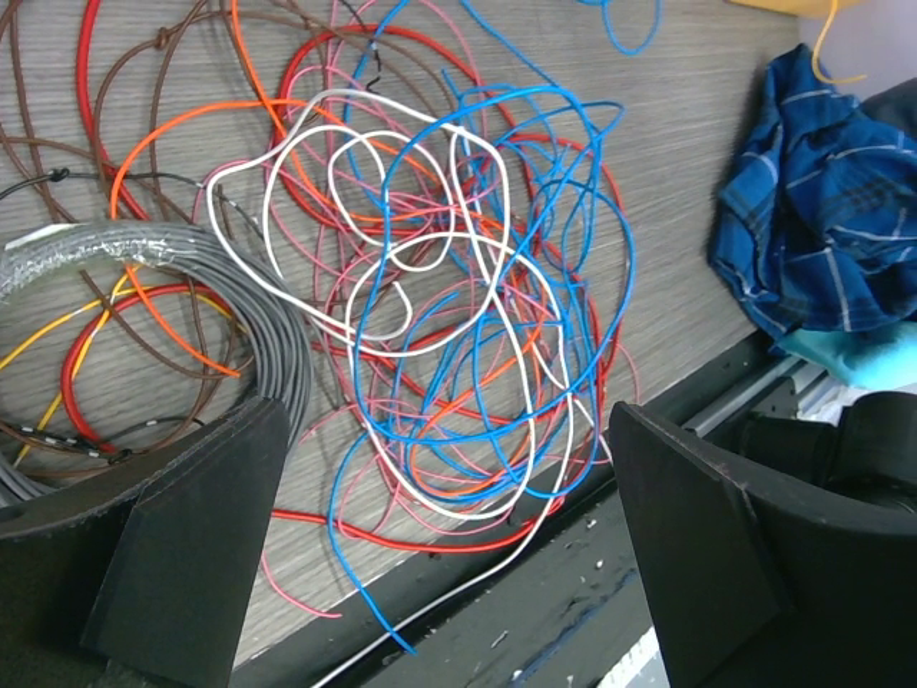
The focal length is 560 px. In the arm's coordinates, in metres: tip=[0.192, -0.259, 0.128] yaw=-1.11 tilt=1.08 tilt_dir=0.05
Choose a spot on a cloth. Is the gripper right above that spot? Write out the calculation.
Cloth: at (813, 247)
Spot straight below the gripper: (303, 405)
Offset right in the picture: about 0.420 m
Offset up in the picture: about 0.120 m
Picture right, in the arm's axes = (cos(yaw), sin(yaw)) = (cos(-1.11), sin(-1.11)) = (0.445, -0.896)
Picture up, in the arm's axes = (-sin(yaw), cos(yaw)) = (0.896, 0.445)
Move = offset right * picture right + offset up * picture up = 0.420 * (0.445, -0.896) + 0.120 * (0.896, 0.445) = (0.294, -0.323) m
New position = tip + move = (0.192, -0.259) + (0.294, -0.323) = (0.486, -0.582) m
Length of the move = sqrt(0.294^2 + (-0.323)^2) = 0.437 m
Lined up (within 0.02 m)? 0.437 >= 0.02, so no
